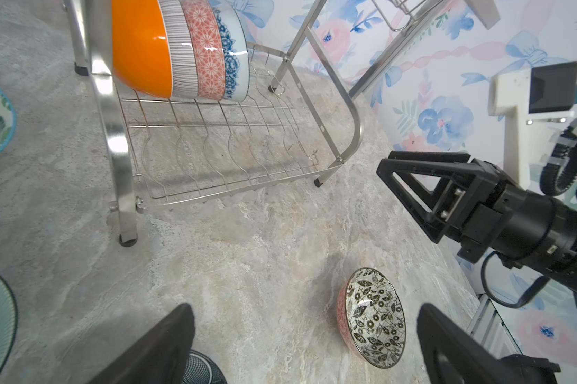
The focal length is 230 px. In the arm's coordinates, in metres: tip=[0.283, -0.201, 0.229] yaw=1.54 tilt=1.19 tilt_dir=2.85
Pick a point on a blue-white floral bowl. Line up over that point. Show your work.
Blue-white floral bowl: at (234, 43)
Where the gripper would land: (192, 349)
Gap right in the picture ≈ -0.059 m, after correcting for the viewing angle (in raw pixels, the point is right of the landing spot)
Gap up in the picture ≈ 0.286 m
Picture right, in the arm's axes = (cos(yaw), sin(yaw)) = (cos(1.54), sin(1.54)) = (0.031, 1.000)
Picture up, in the arm's axes = (-sin(yaw), cos(yaw)) = (-1.000, 0.031)
Move = gap right × picture right + gap up × picture up = -0.059 × (0.031, 1.000) + 0.286 × (-1.000, 0.031) = (-0.288, -0.050) m
Target = tip + move = (0.283, -0.201) + (-0.288, -0.050) = (-0.005, -0.251) m
Distance to move = √((-0.288)² + (-0.050)²) = 0.292 m
Already lined up (within 0.02 m)? 0.292 ≥ 0.02, so no
